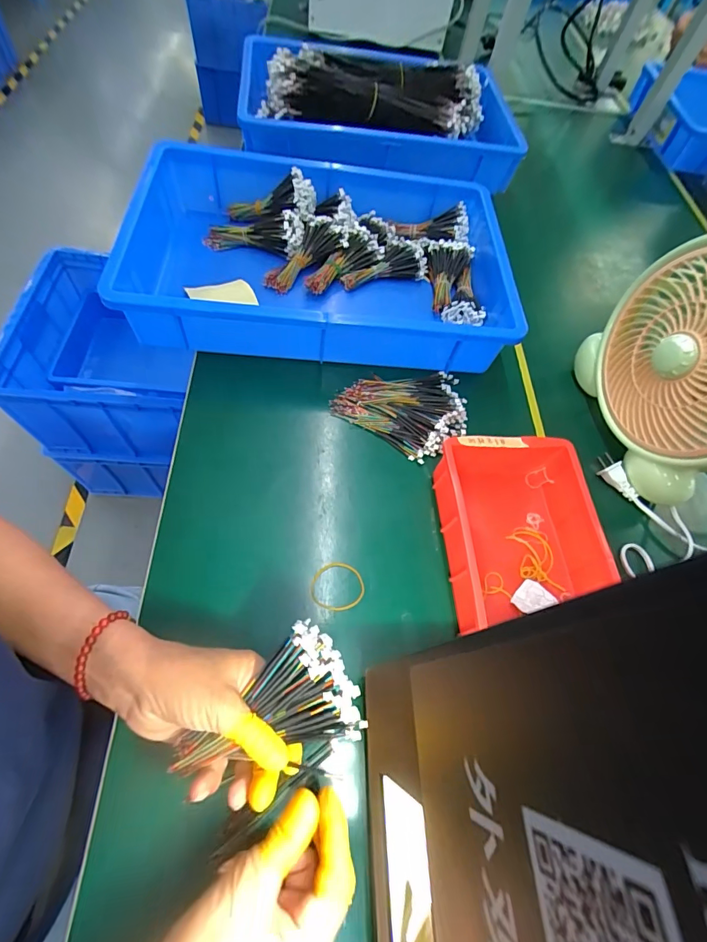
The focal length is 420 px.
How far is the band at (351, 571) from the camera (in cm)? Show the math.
Opposite edges: (309, 587), (364, 587)
Real span: about 5.0 cm
Span in the image = 364 - 309 = 55 px
Depth = focal length * real span / span in the image = 420 * 5.0 / 55 = 38.2 cm
